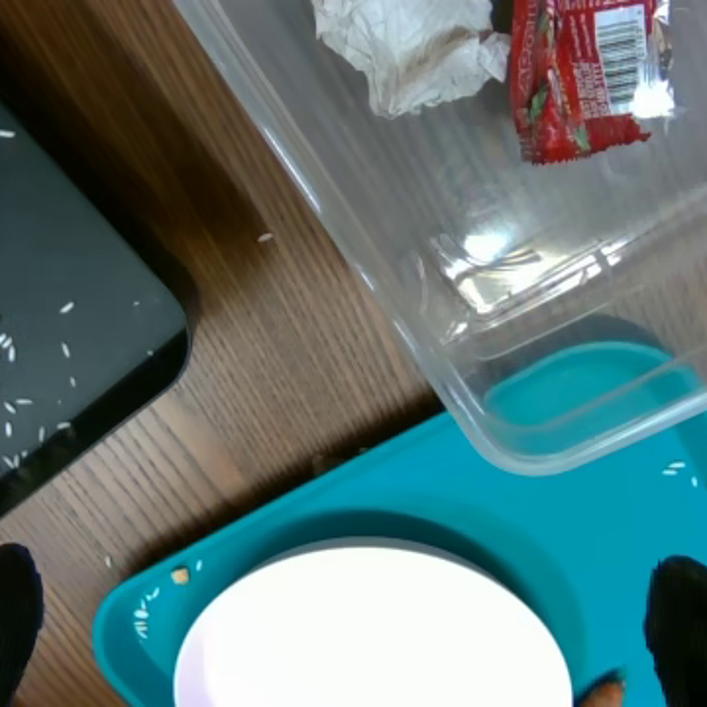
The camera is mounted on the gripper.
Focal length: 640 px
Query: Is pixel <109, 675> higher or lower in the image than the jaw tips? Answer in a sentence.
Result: Pixel <109, 675> is lower in the image.
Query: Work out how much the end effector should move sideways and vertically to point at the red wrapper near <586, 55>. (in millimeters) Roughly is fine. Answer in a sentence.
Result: Adjust 76 millimeters right and 69 millimeters up.
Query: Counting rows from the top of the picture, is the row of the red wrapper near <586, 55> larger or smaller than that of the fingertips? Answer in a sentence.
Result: The row number is smaller for the red wrapper near <586, 55>.
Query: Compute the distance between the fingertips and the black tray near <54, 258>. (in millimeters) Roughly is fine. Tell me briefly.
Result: About 209 millimeters.
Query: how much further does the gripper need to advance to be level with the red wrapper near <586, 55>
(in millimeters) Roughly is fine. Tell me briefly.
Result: 148 millimeters.
